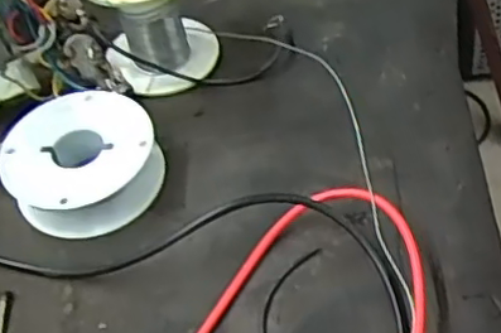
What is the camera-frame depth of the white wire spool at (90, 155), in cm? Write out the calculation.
Edge pixels: (0, 164), (165, 164)
True span across the line of sight ≈ 7.0 cm
Span in the image = 165 - 0 = 165 px
Focal length ≈ 780 px
Distance from the camera = focal length × true span / span in the image = 780 × 7.0 / 165 = 33.1 cm
